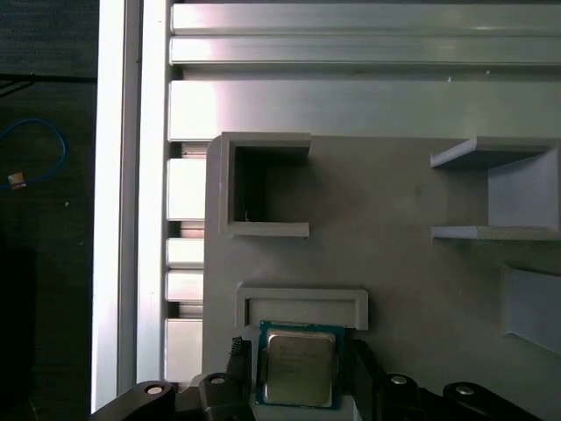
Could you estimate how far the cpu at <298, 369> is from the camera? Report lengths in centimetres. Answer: approx. 14.9 centimetres
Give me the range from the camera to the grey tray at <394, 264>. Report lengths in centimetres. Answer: approx. 16.4 centimetres
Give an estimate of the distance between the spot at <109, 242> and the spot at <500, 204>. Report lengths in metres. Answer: approx. 0.187 metres
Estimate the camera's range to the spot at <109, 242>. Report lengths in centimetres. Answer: approx. 17.2 centimetres
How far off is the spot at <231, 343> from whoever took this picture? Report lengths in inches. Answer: approx. 6.4 inches
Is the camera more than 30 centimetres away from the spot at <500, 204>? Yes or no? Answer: no
